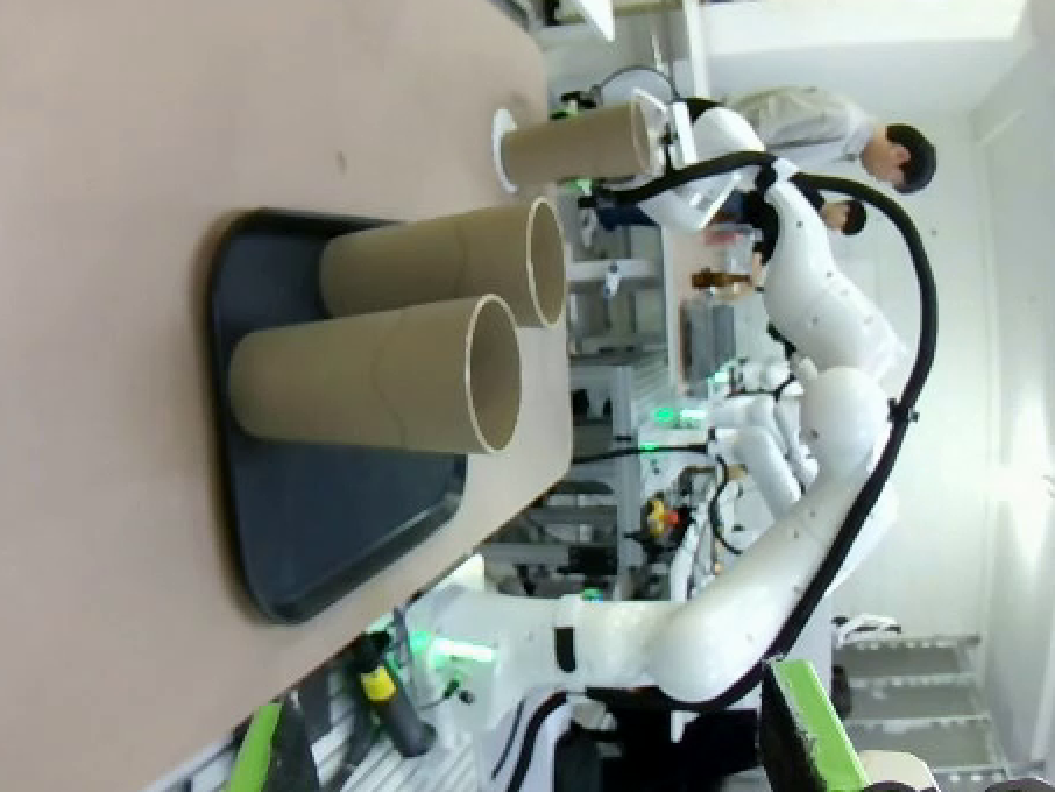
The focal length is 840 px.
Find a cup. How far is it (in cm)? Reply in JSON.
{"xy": [427, 376], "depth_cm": 42.1}
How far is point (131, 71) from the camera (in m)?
0.396
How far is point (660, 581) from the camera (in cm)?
268.1
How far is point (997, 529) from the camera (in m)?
4.402
